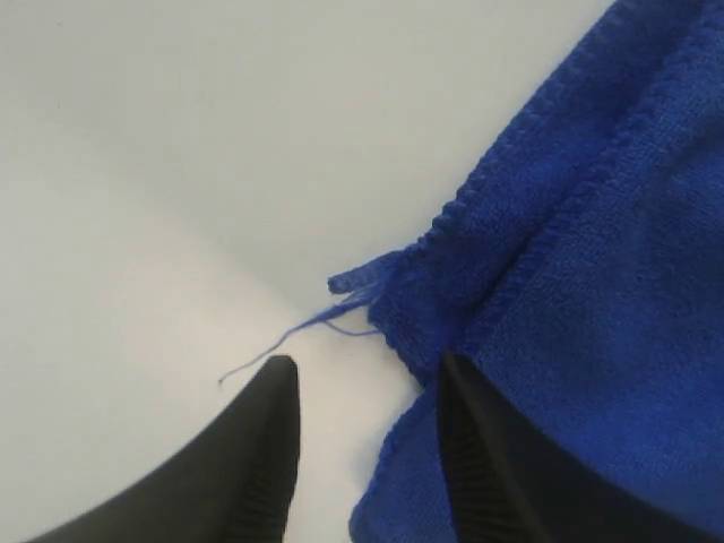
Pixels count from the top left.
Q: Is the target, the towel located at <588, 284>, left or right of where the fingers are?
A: right
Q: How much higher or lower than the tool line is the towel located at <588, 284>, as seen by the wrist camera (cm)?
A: 1.3 up
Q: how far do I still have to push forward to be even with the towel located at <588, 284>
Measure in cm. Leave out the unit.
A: 2.8
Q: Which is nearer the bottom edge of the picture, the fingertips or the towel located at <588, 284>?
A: the fingertips
